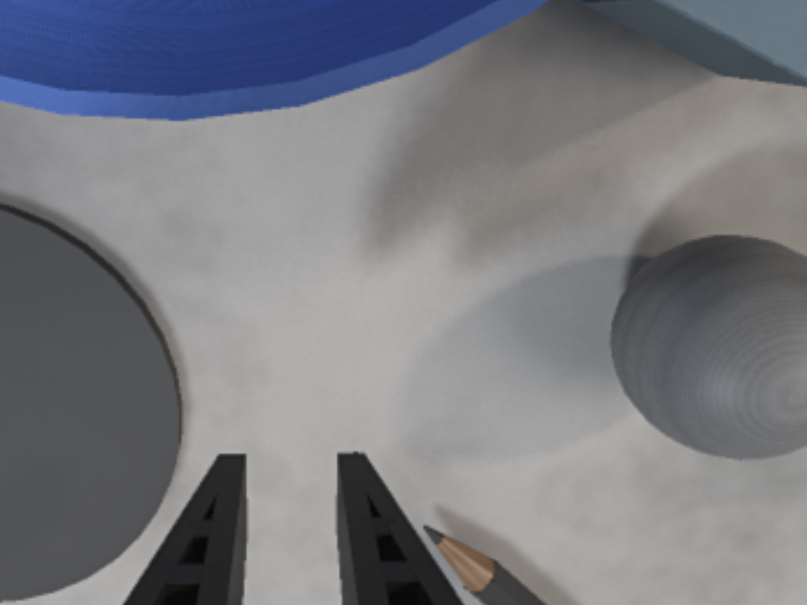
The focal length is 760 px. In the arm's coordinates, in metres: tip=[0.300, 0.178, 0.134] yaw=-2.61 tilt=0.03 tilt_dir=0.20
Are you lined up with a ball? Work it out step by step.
Ball: at (738, 347)
Spot straight below the gripper: (296, 349)
Gap right in the picture: about 0.069 m
Gap up in the picture: about 0.016 m
Picture right, in the arm's axes = (cos(yaw), sin(yaw)) = (cos(-2.61), sin(-2.61)) = (-0.862, -0.507)
Picture up, in the arm's axes = (-sin(yaw), cos(yaw)) = (0.507, -0.862)
Move = gap right * picture right + gap up * picture up = 0.069 * (-0.862, -0.507) + 0.016 * (0.507, -0.862) = (-0.051, -0.049) m
Target = tip + move = (0.300, 0.178) + (-0.051, -0.049) = (0.249, 0.129) m
Length of the move = sqrt((-0.051)^2 + (-0.049)^2) = 0.071 m
Lined up (within 0.02 m)? 0.071 >= 0.02, so no
